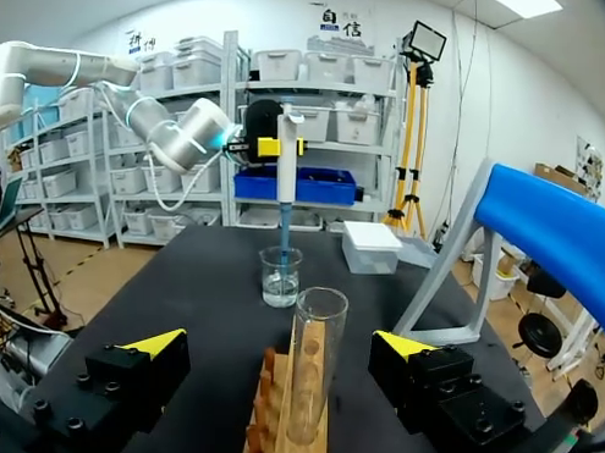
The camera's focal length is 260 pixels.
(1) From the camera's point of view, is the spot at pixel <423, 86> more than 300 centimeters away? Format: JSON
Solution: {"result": false}
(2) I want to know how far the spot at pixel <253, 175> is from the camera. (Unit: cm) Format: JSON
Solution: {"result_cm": 201.4}
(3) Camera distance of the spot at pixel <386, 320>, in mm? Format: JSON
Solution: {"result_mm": 379}
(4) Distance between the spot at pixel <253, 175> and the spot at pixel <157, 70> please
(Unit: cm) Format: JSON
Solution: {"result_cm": 119.7}
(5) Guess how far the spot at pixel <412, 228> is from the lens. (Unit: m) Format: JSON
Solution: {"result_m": 2.367}
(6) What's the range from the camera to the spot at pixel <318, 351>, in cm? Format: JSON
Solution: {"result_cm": 9.4}
